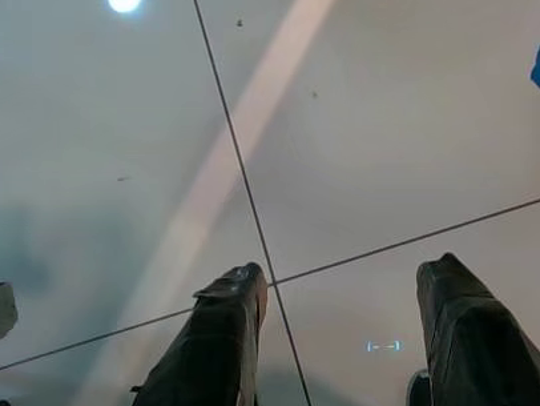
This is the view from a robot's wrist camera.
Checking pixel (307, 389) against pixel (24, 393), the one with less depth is pixel (307, 389).
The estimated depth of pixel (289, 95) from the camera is 72.4 cm.
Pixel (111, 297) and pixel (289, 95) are 37.8 cm apart.
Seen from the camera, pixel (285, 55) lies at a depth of 73.4 cm.
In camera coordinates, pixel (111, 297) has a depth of 77.7 cm.
